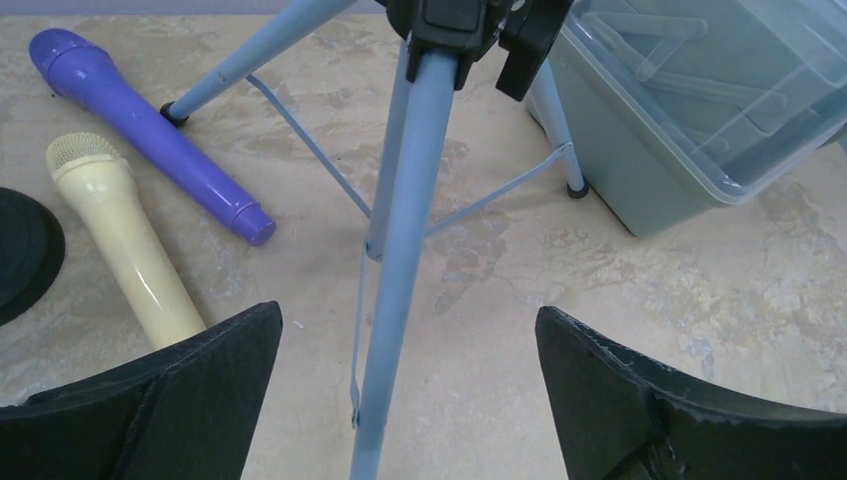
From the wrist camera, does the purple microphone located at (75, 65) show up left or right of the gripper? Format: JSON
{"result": "left"}
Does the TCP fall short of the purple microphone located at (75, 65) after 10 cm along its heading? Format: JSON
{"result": true}
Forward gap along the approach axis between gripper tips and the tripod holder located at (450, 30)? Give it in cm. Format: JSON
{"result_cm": 3.4}
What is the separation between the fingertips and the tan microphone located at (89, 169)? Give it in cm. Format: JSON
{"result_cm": 27.9}
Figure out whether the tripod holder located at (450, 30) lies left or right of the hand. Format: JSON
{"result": "right"}
